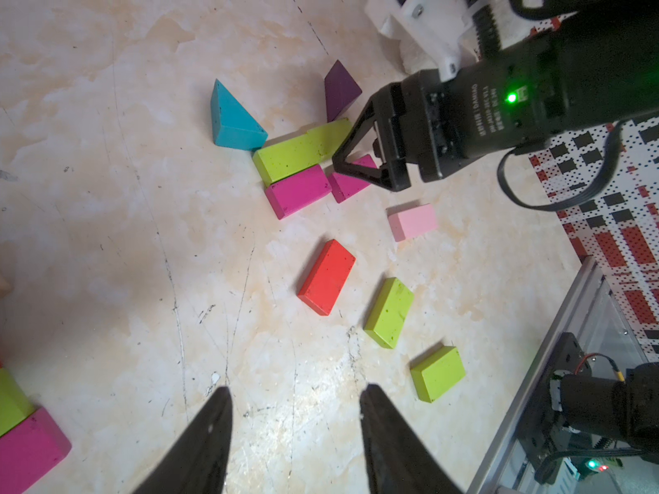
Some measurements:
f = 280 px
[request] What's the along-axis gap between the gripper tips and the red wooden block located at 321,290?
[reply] Something like 13.7 centimeters.
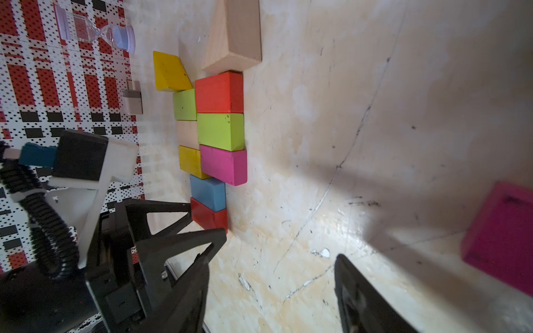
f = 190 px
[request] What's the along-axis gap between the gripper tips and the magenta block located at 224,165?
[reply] Something like 8.8 centimeters.
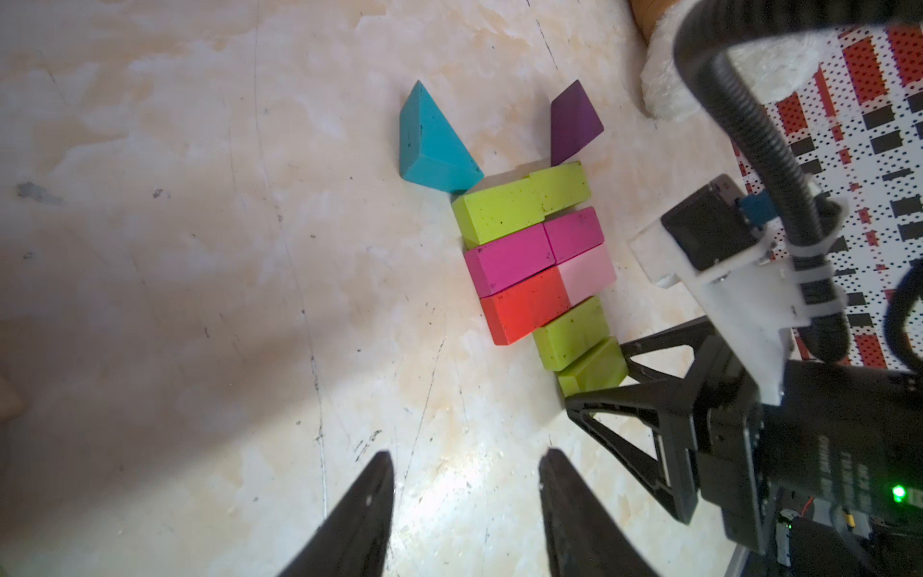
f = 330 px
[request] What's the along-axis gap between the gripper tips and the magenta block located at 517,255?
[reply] Something like 13.1 centimeters.
